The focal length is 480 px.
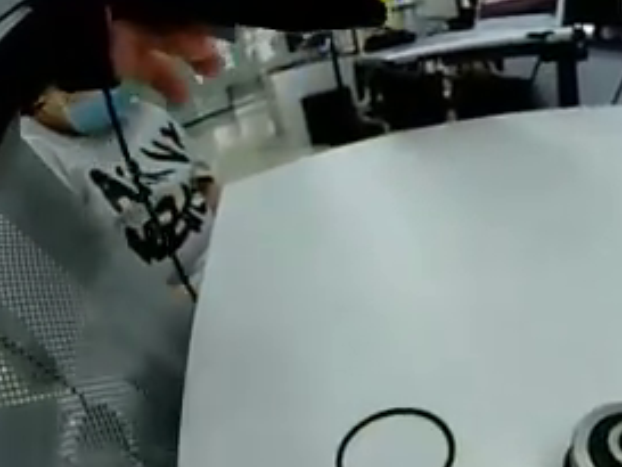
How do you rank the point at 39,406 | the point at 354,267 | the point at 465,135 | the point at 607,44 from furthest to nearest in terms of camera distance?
the point at 607,44
the point at 465,135
the point at 354,267
the point at 39,406

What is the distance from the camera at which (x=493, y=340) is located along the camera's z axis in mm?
195

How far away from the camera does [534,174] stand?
371 millimetres

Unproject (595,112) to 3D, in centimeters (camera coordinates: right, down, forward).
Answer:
(36.0, -19.0, 56.2)

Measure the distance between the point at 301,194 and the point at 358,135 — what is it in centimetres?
324.8

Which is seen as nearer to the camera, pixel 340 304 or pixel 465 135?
pixel 340 304

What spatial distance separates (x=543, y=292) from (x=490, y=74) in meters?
2.461

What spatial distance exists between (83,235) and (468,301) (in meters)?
0.238

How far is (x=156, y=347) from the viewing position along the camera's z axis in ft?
0.915

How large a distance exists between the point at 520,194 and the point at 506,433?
0.230 metres

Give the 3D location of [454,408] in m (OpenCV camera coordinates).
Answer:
(0.054, 0.066, 0.167)

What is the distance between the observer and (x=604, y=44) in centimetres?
177.2

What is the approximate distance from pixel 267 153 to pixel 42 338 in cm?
361.2

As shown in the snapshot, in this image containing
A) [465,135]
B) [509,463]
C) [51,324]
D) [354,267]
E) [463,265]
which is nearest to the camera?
[509,463]

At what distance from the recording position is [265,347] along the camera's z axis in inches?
9.47

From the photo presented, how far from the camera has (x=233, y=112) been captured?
15.514 feet

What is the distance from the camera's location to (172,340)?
0.961 feet

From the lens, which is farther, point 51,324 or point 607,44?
point 607,44

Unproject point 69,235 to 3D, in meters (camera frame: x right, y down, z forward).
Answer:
(-0.153, -0.010, 0.280)

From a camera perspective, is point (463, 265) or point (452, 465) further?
point (463, 265)

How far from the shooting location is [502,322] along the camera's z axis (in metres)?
0.205

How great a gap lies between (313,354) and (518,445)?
0.109 meters

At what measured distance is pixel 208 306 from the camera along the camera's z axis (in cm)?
30.1
